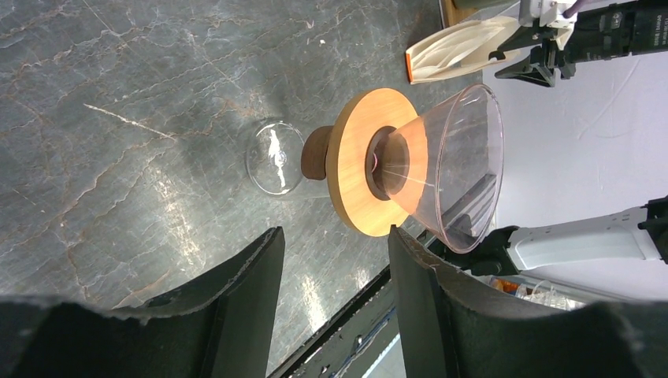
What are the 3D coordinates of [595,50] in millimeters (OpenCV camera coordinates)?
(295, -161, 387)

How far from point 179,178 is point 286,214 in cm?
13.0

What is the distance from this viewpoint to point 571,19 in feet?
1.161

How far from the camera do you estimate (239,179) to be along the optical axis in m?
0.344

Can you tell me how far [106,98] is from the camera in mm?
252

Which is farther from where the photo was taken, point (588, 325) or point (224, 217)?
point (224, 217)

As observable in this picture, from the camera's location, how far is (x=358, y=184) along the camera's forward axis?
0.253 m

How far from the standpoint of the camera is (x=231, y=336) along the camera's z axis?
0.072 metres

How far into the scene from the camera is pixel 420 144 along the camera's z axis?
219 mm

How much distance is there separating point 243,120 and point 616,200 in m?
0.824

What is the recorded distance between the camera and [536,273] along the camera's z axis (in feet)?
2.948

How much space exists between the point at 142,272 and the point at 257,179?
135 mm

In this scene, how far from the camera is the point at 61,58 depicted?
0.757ft

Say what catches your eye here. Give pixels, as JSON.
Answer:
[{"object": "small clear glass", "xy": [276, 157]}]

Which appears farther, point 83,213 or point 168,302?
point 83,213

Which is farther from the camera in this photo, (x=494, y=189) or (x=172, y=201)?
(x=172, y=201)

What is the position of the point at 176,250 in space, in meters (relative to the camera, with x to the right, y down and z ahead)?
(-0.146, 0.054, 0.305)

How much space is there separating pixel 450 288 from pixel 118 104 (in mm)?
279
